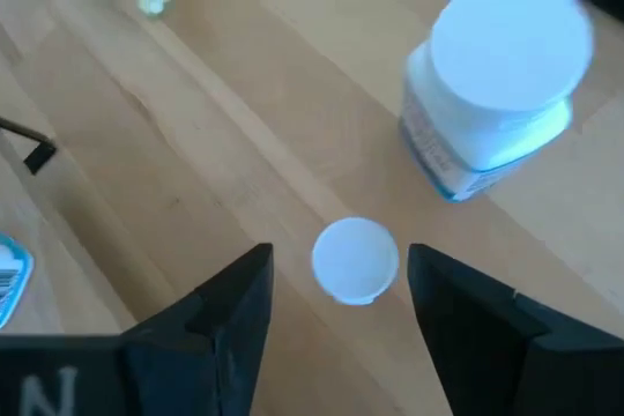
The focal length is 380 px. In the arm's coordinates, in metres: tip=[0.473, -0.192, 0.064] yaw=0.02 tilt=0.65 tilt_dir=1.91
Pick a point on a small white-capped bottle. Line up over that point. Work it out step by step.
Small white-capped bottle: pixel (355, 260)
Spot straight below the gripper: (340, 270)
Error right in the image ~ 0.004 m
Error up in the image ~ 0.003 m
Image right, in the arm's axes = (cos(yaw), sin(yaw)) = (cos(0.02), sin(0.02)) = (1.000, 0.020)
Image up, in the arm's axes = (-sin(yaw), cos(yaw)) = (-0.020, 1.000)
Move = error right * image right + error up * image up = 0.004 * (1.000, 0.020) + 0.003 * (-0.020, 1.000) = (0.004, 0.003) m
Goal = tip + move = (0.473, -0.192) + (0.004, 0.003) = (0.477, -0.189) m
Distance to move = sqrt(0.004**2 + 0.003**2) = 0.005 m
Already lined up (within 0.02 m)? 0.005 < 0.02, so yes
